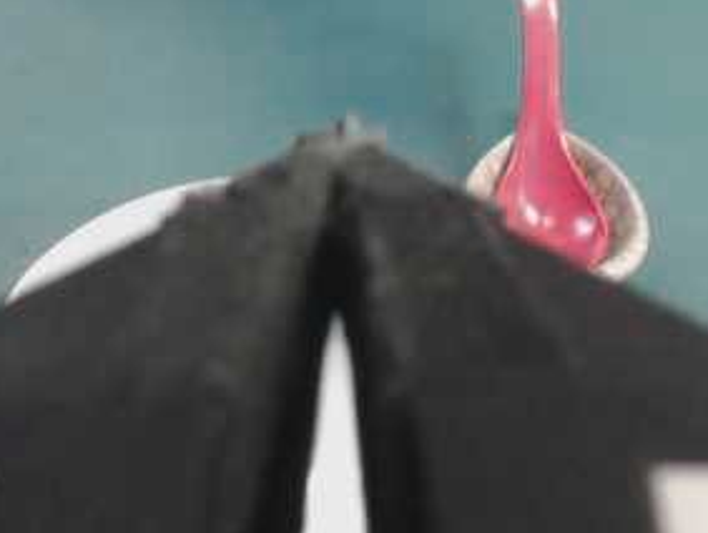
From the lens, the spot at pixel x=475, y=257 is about 91 millimeters away.
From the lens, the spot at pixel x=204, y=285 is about 87 millimeters away.
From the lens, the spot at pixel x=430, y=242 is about 94 millimeters away.
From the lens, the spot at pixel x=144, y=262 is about 90 millimeters away.
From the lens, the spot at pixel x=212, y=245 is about 94 millimeters away.
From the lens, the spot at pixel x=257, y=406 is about 80 millimeters away.
